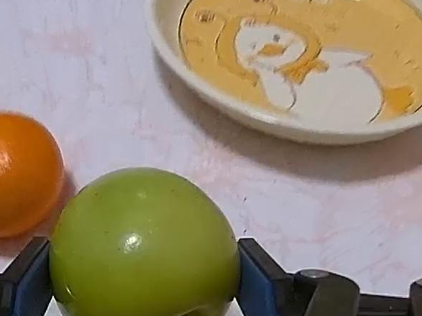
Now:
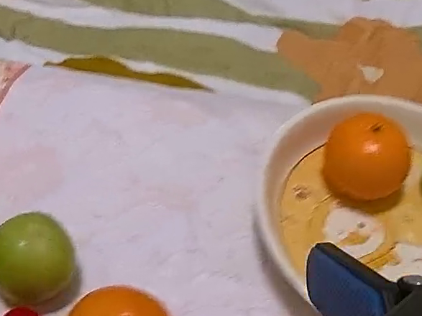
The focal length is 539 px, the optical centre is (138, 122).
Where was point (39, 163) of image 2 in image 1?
out of view
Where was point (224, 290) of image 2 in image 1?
[127, 119]
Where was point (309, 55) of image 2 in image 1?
out of view
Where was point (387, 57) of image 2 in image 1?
out of view
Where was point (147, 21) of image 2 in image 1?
out of view
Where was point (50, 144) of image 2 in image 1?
out of view
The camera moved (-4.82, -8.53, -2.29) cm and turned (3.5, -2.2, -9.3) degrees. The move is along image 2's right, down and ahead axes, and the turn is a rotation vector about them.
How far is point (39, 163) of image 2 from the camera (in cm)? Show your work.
Match in image 1: out of view, so can't triangulate
Depth by eye ≈ 38.3 cm
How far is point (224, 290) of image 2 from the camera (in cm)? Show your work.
Match in image 1: (127, 119)
Lens distortion: too large to triangulate
Depth by eye ≈ 31.0 cm
